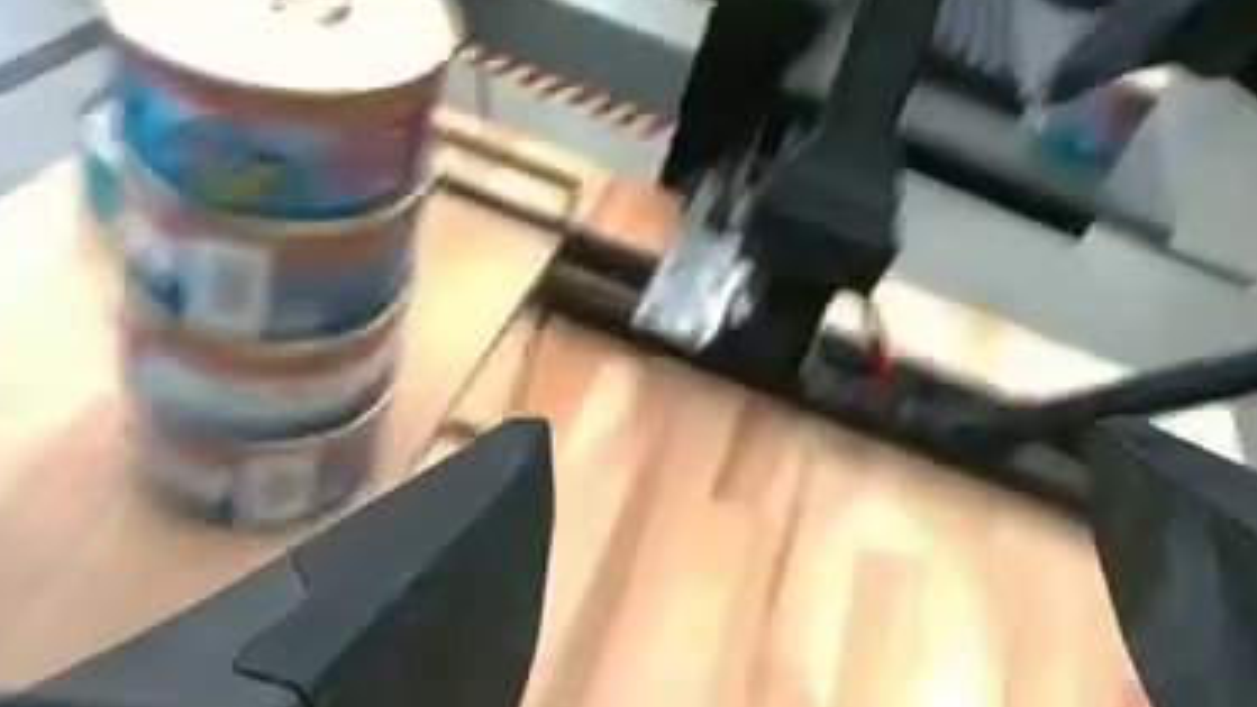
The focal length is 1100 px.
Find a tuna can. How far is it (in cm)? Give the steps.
Pixel: (288, 31)
Edges: (119, 68), (439, 81)
Span in the image = √((439 - 119)² + (81 - 68)²) = 320 px
Actual span ≈ 7.3 cm
Distance from the camera = focal length · actual span / span in the image = 1100 · 7.3 / 320 = 25.1 cm
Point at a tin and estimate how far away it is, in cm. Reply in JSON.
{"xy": [240, 483], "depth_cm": 32.1}
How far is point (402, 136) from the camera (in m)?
0.279
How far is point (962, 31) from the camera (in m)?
1.042
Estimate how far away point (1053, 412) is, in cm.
66.9
